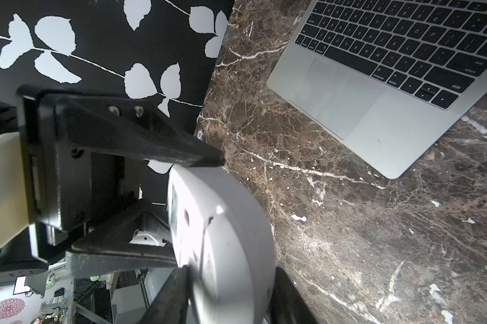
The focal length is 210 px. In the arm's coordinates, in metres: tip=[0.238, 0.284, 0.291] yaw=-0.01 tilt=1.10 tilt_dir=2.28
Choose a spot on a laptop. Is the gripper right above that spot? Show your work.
Laptop: pixel (404, 43)
Spot straight below the gripper: (400, 240)
Gap right in the image ≈ 0.048 m
Gap up in the image ≈ 0.236 m
Image right, in the arm's axes = (cos(yaw), sin(yaw)) = (cos(-0.01), sin(-0.01)) = (1.000, -0.010)
Image up, in the arm's axes = (-sin(yaw), cos(yaw)) = (0.010, 1.000)
Move = gap right · image right + gap up · image up = 0.048 · (1.000, -0.010) + 0.236 · (0.010, 1.000) = (0.050, 0.236) m
Goal = tip + move = (0.238, 0.284) + (0.050, 0.236) = (0.288, 0.520) m
Distance to move = √(0.050² + 0.236²) = 0.241 m
Lined up (within 0.02 m)? 0.241 ≥ 0.02, so no
